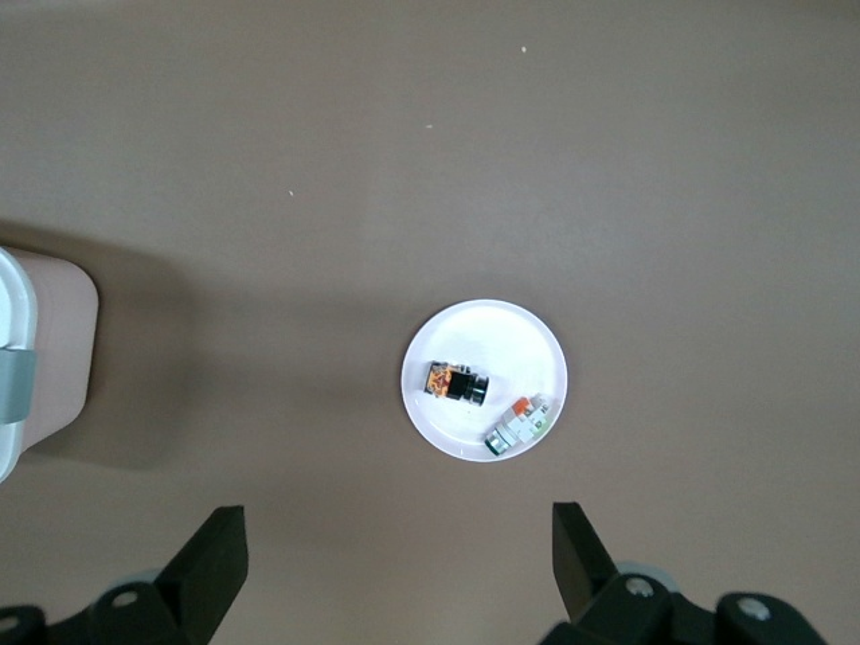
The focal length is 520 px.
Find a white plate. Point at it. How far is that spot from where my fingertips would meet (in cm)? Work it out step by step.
Where the fingertips would meet: pixel (398, 514), depth ~ 16.4 cm
White plate: pixel (493, 336), depth ~ 58.5 cm
Forward = object depth - fingertip depth = 58.5 - 16.4 = 42.1 cm
Right of the fingertips ~ 7.9 cm
Down from the fingertips ~ -4.6 cm
Total distance = sqrt(forward**2 + right**2 + down**2) = sqrt(42.1**2 + 7.9**2 + (-4.6)**2) = 43.1 cm
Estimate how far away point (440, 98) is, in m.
0.559
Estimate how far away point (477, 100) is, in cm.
55.9
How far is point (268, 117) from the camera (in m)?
0.562
